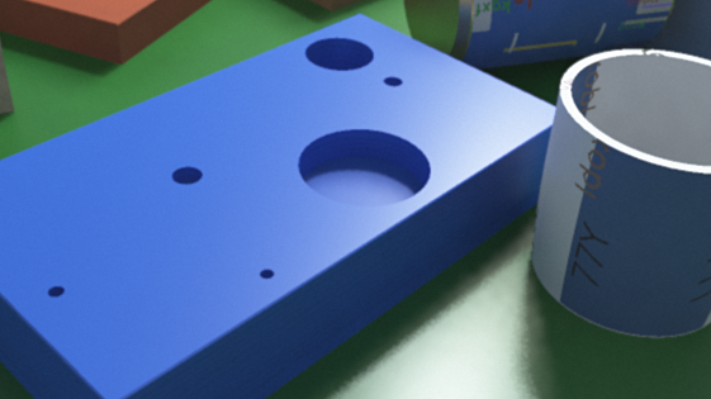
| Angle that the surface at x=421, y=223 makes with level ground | 90° |
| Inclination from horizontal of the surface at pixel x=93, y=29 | 90° |
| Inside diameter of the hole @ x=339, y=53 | 1 inch |
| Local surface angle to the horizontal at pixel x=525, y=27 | 86° |
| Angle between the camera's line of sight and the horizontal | 37° |
